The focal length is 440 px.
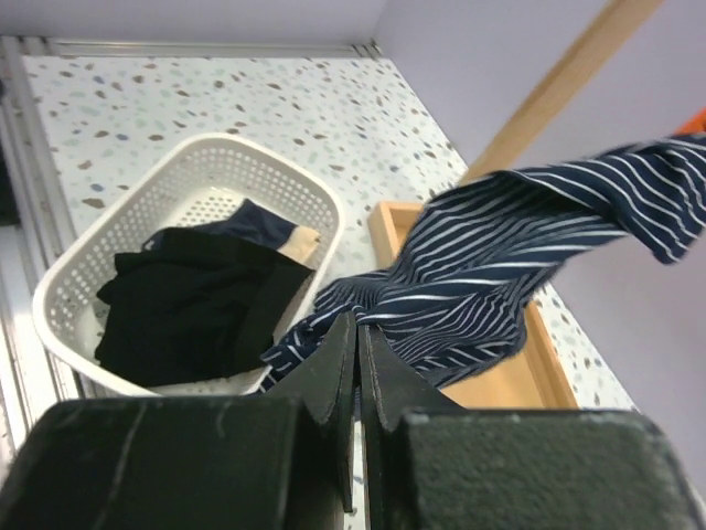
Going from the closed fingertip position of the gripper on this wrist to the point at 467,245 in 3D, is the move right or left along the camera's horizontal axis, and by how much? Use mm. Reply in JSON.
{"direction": "right", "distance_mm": 47}

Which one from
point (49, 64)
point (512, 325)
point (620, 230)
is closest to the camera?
point (620, 230)

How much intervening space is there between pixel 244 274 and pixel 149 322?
0.369 feet

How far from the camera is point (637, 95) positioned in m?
0.622

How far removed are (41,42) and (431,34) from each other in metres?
0.699

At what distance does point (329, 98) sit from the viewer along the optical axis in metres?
0.845

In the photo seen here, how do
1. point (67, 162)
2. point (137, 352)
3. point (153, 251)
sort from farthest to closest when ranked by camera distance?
1. point (67, 162)
2. point (153, 251)
3. point (137, 352)

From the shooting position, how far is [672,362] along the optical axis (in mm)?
670

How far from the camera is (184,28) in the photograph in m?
0.797

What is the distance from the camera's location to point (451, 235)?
0.191 metres

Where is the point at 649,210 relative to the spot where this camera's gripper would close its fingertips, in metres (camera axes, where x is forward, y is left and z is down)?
(0.041, -0.129, -0.045)

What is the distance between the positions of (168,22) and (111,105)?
237mm

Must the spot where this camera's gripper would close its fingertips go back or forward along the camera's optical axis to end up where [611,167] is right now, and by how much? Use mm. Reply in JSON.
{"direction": "forward", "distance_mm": 41}

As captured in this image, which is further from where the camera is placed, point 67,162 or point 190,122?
point 190,122

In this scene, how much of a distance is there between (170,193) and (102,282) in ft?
0.473

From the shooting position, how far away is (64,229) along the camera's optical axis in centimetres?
52.8

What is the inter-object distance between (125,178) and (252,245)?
0.731 ft

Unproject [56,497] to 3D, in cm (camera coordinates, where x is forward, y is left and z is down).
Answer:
(3.0, 2.1, 1.6)

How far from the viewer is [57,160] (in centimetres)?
57.0

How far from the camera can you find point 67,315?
0.442 meters

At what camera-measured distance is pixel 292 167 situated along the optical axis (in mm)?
597

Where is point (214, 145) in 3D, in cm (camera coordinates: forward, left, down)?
(58.1, 19.8, -17.0)

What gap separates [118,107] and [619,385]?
3.047 feet

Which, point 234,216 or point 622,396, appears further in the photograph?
point 622,396

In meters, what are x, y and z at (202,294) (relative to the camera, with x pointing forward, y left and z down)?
(0.460, 0.169, 0.024)

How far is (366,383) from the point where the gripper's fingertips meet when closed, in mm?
62

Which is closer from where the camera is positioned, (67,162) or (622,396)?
(67,162)
